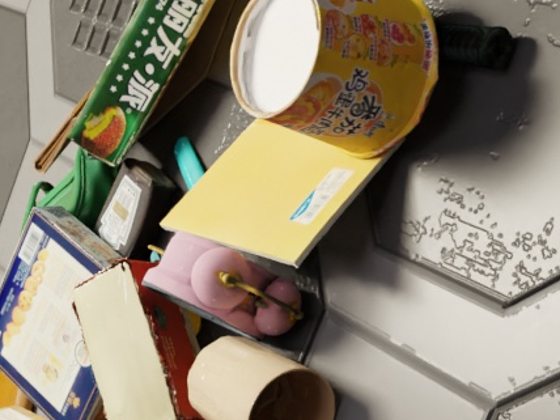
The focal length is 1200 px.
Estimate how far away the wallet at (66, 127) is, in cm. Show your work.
Endpoints: (92, 92), (35, 169)
True size ≈ 10.8 cm
Size in the image = √((92 - 35)² + (169 - 92)²) = 96 px
Depth = focal length × true size / size in the image = 1200 × 10.8 / 96 = 135.0 cm
